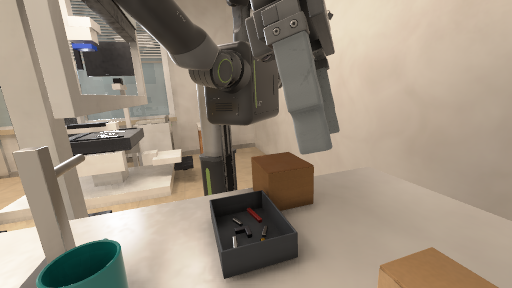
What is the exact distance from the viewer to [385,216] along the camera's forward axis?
480mm

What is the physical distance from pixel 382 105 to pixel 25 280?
6.072 feet

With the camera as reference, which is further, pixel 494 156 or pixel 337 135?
pixel 337 135

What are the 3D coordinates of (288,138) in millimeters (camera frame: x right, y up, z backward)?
(476, 81, -3156)

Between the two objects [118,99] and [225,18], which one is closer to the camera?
[118,99]

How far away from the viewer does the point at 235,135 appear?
4.696 m

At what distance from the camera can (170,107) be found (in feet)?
13.615

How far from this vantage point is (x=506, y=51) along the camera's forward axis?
0.943 metres

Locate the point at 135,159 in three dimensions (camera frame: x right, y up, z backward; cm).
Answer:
(-196.6, -25.3, -351.5)

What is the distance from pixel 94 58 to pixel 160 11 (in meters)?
3.266

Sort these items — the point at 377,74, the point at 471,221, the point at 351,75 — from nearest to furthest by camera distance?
the point at 471,221, the point at 377,74, the point at 351,75

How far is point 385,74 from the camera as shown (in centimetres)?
152.0

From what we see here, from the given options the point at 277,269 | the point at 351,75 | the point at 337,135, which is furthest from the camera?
the point at 337,135

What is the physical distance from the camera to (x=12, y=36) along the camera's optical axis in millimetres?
673

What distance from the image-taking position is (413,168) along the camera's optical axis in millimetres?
1405

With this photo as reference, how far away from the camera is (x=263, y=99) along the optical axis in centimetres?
78.0

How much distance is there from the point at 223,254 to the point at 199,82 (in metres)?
0.454

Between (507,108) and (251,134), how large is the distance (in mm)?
4032

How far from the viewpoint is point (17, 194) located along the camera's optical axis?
9.575 feet

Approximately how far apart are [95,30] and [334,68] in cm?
264.0

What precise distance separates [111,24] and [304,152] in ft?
3.758

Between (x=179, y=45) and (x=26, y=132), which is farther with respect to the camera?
(x=26, y=132)

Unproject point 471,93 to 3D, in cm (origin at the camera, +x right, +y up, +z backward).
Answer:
(107.6, 25.2, -107.5)
